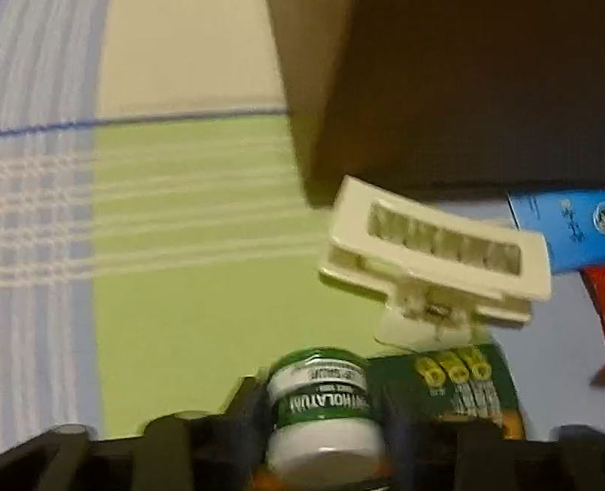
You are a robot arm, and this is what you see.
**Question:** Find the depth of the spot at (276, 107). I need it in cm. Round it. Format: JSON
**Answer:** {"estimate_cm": 25}

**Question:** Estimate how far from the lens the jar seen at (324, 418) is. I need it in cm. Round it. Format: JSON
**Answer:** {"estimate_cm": 13}

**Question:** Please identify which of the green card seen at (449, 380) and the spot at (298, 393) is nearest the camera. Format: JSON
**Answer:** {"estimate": "spot at (298, 393)"}

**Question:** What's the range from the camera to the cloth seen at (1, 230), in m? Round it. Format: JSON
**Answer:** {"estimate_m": 0.20}

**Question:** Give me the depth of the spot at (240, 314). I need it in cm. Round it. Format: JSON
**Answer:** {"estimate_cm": 20}

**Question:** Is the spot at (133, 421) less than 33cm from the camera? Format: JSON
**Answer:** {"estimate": true}

